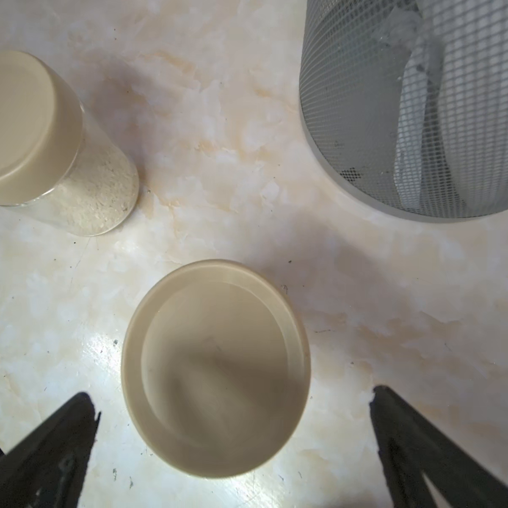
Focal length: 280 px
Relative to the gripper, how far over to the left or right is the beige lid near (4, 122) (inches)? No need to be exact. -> left: 5
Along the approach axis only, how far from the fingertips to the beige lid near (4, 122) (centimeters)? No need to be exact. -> 10
